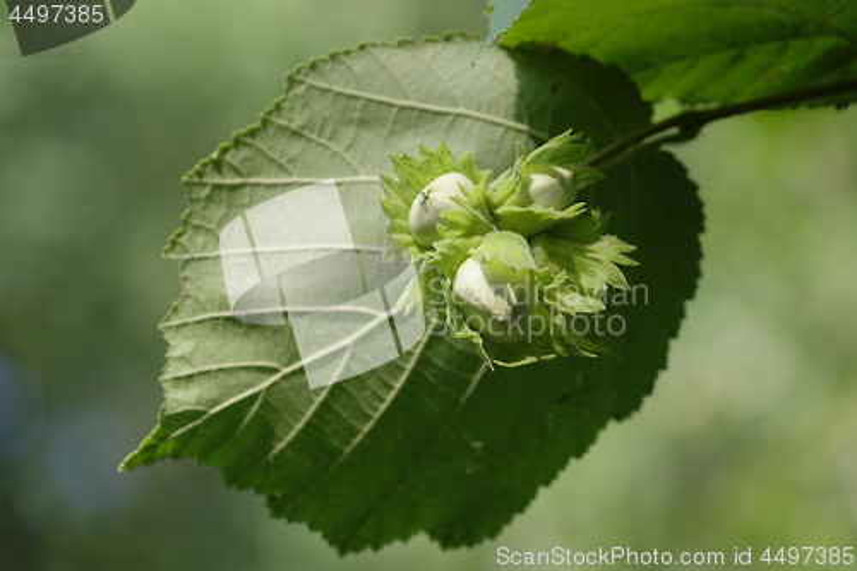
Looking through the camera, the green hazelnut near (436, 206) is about 22.1 centimetres away.
